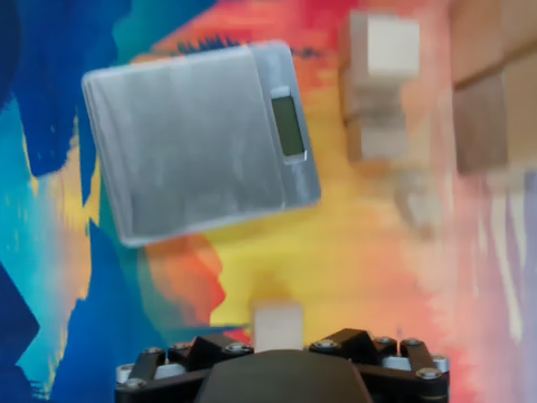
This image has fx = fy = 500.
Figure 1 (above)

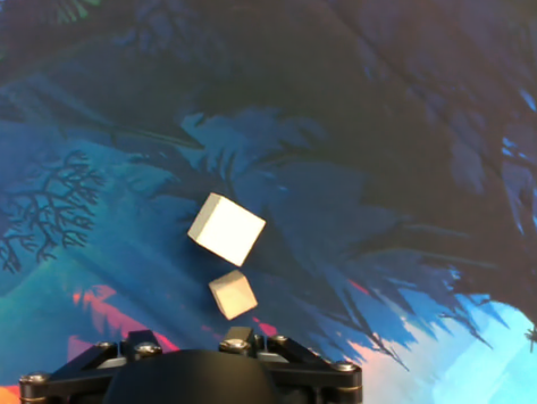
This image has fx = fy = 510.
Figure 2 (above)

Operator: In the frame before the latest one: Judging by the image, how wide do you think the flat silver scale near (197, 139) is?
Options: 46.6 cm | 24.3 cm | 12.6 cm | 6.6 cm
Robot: 12.6 cm
